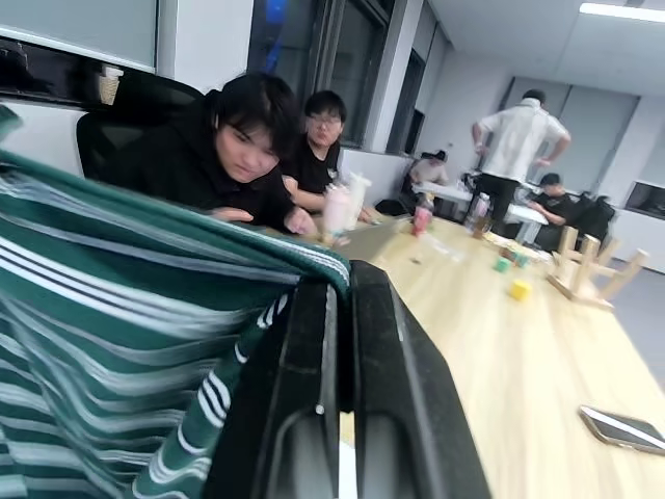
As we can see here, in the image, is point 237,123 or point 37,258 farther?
point 237,123

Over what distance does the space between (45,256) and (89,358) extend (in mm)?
42

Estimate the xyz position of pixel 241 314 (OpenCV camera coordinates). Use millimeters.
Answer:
(-29, 16, 98)

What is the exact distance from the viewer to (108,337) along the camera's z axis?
0.117 meters

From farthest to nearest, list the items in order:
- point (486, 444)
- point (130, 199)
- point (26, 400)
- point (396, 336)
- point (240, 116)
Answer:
1. point (240, 116)
2. point (486, 444)
3. point (26, 400)
4. point (130, 199)
5. point (396, 336)

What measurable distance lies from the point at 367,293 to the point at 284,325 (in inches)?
0.82

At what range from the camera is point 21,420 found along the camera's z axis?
17.3 centimetres

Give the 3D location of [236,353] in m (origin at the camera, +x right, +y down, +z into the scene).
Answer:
(-0.031, 0.028, 0.097)

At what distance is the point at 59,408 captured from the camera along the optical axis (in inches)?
6.11

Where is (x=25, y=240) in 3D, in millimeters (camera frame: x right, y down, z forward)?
(-115, -8, 116)

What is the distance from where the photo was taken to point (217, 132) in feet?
2.558

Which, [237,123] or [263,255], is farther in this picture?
[237,123]

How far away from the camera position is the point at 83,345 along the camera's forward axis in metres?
0.122

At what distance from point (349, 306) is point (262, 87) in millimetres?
780

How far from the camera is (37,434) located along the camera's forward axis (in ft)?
0.583

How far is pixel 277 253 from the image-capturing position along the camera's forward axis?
3.36 inches

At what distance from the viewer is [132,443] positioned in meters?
0.143

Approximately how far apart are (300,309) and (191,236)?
4.5cm

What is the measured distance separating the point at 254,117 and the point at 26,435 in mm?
694

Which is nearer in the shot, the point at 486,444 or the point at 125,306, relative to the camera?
the point at 125,306

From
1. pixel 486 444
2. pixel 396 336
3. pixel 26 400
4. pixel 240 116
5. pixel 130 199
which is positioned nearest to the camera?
pixel 396 336

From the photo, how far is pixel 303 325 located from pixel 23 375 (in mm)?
187

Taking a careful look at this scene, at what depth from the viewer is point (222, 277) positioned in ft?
0.313
